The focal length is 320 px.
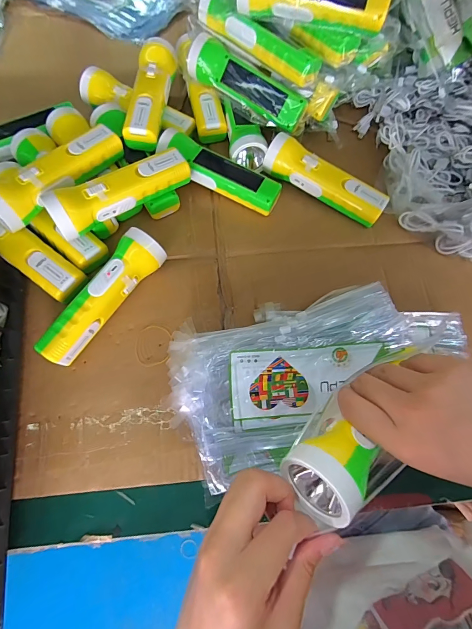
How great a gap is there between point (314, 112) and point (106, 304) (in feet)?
1.218

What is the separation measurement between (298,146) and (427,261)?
8.77 inches

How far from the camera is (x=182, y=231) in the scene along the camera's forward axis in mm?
425

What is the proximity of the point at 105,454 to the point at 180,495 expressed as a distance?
89 mm

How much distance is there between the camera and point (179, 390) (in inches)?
12.92

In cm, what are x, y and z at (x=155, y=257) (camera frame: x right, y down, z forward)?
(-9.1, -6.4, 36.5)

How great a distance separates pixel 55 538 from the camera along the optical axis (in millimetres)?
315

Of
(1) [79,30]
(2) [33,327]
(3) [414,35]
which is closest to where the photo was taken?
(2) [33,327]

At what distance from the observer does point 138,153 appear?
422 mm

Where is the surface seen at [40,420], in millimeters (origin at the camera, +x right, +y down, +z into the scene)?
(-208, 113, 343)

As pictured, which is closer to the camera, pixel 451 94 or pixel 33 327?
pixel 33 327

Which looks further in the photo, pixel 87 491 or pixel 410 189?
pixel 410 189

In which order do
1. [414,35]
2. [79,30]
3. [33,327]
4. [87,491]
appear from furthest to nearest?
[79,30], [414,35], [33,327], [87,491]

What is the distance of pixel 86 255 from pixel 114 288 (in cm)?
6.0

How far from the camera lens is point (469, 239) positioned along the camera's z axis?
1.283ft

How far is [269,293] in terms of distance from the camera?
391mm

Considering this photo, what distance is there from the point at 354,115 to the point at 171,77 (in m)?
0.282

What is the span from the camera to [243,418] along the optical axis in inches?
13.17

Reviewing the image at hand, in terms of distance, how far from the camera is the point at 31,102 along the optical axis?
548mm

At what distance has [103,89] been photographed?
0.461 meters

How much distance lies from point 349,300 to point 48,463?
1.185ft

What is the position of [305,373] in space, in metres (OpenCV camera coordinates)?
(0.074, 0.063, 0.343)
